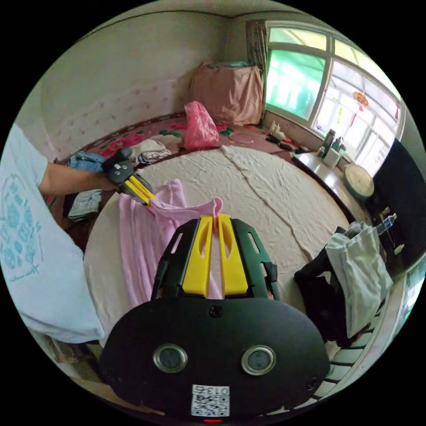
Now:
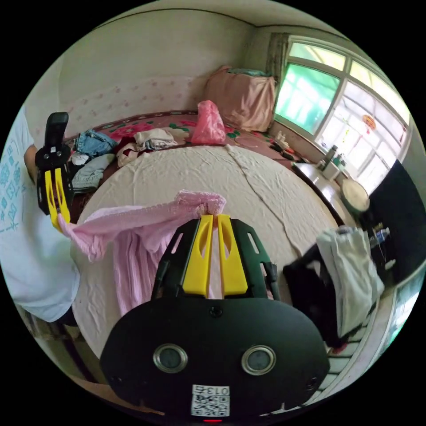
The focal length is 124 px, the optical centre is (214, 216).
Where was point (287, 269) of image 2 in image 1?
[298, 276]
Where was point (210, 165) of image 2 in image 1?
[208, 173]
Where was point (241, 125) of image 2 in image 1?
[233, 120]
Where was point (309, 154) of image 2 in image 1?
[307, 141]
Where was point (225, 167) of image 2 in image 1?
[224, 173]
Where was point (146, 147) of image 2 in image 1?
[140, 162]
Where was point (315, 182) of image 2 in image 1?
[316, 171]
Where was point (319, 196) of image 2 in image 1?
[323, 187]
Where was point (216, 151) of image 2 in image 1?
[212, 156]
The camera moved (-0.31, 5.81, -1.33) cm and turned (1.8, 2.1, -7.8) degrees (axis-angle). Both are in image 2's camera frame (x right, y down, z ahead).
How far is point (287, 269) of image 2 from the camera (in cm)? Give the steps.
In image 1: (298, 276)
Lens distortion: too large to triangulate
Estimated depth ≈ 30.3 cm
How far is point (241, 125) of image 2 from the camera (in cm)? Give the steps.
In image 1: (233, 120)
Lens distortion: too large to triangulate
Estimated depth ≈ 119.3 cm
